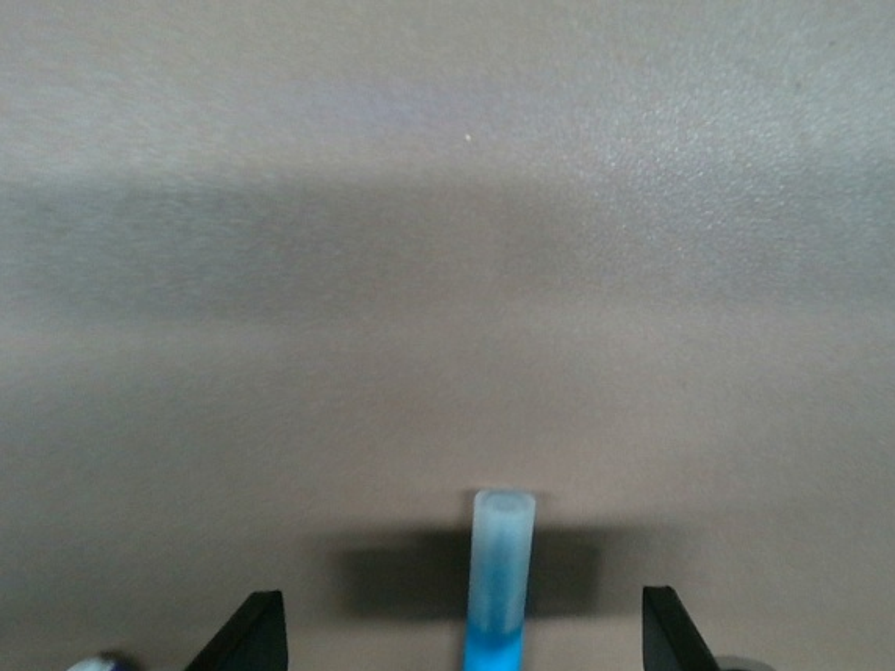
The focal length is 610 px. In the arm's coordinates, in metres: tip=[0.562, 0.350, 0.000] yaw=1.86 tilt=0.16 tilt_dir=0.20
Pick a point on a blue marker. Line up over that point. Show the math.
Blue marker: at (503, 512)
Spot straight below the gripper: (464, 598)
Gap right in the image ≈ 0.010 m
Gap up in the image ≈ 0.027 m
Image right, in the arm's axes = (cos(yaw), sin(yaw)) = (cos(1.86), sin(1.86)) = (-0.285, 0.958)
Image up, in the arm's axes = (-sin(yaw), cos(yaw)) = (-0.958, -0.285)
Move = gap right · image right + gap up · image up = 0.010 · (-0.285, 0.958) + 0.027 · (-0.958, -0.285) = (-0.029, 0.002) m
Target = tip + move = (0.562, 0.350) + (-0.029, 0.002) = (0.533, 0.352) m
Distance to move = √((-0.029)² + 0.002²) = 0.029 m
Already lined up (within 0.02 m)? 0.029 ≥ 0.02, so no
